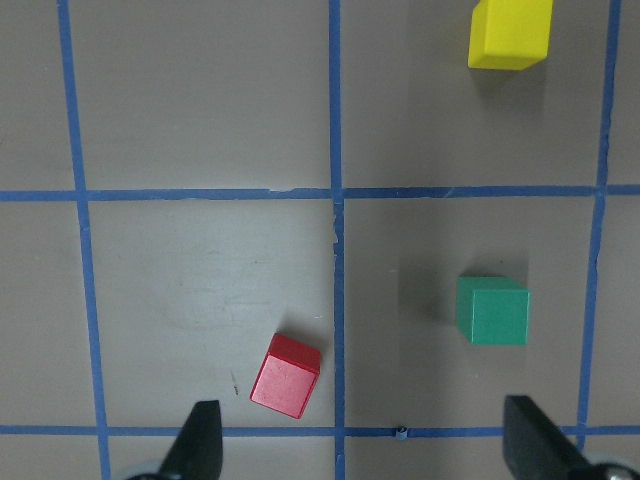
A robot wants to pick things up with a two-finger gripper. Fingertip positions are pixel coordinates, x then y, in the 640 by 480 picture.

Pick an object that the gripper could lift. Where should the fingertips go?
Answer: [[475, 263], [508, 347]]

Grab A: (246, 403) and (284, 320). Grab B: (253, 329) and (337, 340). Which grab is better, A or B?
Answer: A

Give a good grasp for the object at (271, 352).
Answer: [[250, 359], [321, 387]]

